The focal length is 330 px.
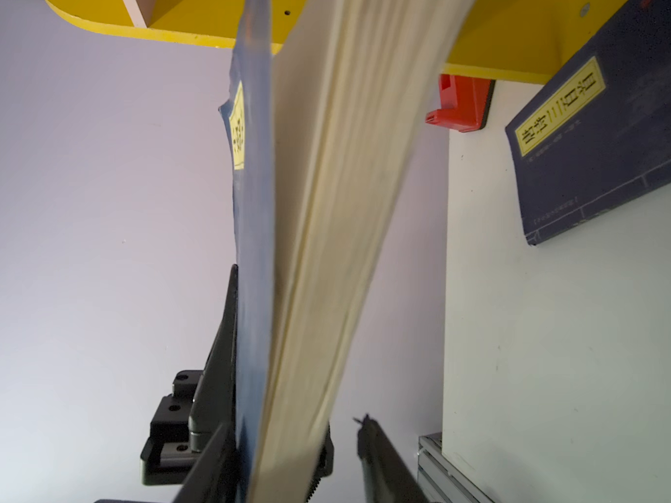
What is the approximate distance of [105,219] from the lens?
568 mm

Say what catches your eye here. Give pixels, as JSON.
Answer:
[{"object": "pages", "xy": [332, 221]}]

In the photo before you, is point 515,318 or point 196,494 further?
point 515,318

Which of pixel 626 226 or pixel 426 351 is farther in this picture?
pixel 426 351

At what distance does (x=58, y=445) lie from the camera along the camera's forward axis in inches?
19.49

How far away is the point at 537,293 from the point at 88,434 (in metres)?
0.676

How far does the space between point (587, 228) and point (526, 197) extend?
0.072 m

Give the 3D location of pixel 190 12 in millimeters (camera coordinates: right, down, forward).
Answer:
(-139, -211, 298)

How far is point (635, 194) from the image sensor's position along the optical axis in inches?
10.00

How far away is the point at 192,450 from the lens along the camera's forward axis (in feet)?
0.541

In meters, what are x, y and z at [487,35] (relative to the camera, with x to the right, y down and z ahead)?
(0.141, -0.190, 0.334)

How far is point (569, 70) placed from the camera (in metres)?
0.313

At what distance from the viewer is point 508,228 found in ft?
1.287

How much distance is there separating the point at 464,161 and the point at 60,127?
0.740 metres

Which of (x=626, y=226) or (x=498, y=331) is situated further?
(x=498, y=331)

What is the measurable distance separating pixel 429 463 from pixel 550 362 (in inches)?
10.85

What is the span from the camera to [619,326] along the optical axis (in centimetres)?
25.9

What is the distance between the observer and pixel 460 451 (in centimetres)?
43.4
